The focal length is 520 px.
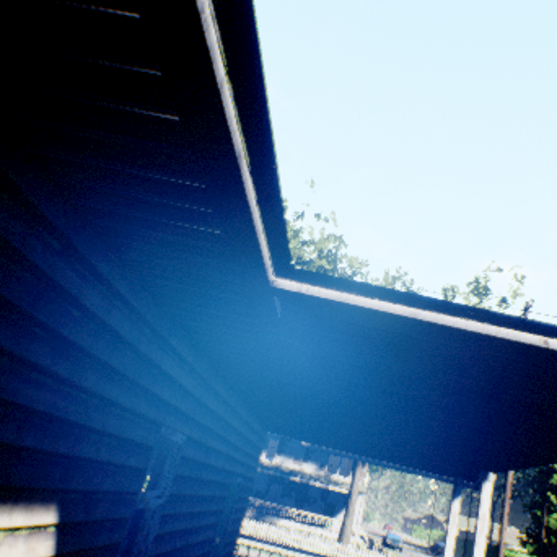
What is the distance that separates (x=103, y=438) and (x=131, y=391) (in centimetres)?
47

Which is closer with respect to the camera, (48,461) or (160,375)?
(48,461)

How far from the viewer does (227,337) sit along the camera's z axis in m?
5.30

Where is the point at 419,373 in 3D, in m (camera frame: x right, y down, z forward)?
(1.31, 0.89, 4.65)

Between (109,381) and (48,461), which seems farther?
(109,381)

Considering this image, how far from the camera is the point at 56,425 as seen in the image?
3.59 metres

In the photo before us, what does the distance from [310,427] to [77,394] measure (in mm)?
7189

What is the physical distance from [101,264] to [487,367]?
298cm

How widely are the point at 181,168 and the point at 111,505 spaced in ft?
11.5

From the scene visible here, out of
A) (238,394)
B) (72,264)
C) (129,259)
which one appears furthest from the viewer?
(238,394)

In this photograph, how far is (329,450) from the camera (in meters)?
13.3

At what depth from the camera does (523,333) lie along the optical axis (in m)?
2.98

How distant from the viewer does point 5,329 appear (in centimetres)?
292

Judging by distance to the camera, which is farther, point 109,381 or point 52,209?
point 109,381

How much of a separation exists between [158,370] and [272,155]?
11.4 feet

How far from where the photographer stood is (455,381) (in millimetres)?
4589

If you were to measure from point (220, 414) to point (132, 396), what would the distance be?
3468mm

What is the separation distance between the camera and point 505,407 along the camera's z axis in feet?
16.3

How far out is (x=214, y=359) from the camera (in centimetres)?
644

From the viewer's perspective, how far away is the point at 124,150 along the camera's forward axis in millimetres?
2530

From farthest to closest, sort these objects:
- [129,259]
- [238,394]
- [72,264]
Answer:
[238,394], [129,259], [72,264]

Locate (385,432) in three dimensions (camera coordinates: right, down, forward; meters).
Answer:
(1.80, 2.59, 8.44)

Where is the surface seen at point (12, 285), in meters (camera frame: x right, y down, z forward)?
(-1.38, 0.05, 2.90)
